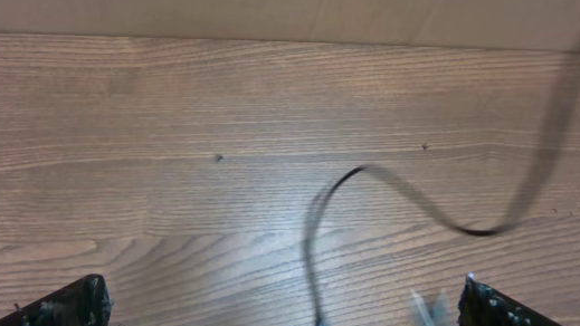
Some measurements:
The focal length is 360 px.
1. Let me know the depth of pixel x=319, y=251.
About 41.0 centimetres.
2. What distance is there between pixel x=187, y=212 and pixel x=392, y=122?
Close to 28.4 centimetres.
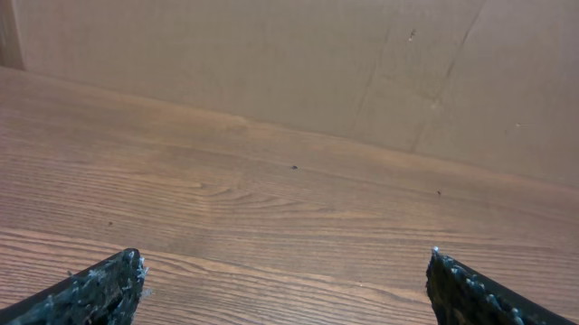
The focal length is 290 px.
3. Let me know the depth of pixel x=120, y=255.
About 8.4 centimetres.
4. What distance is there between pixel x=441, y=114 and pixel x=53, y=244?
Close to 66.8 centimetres.
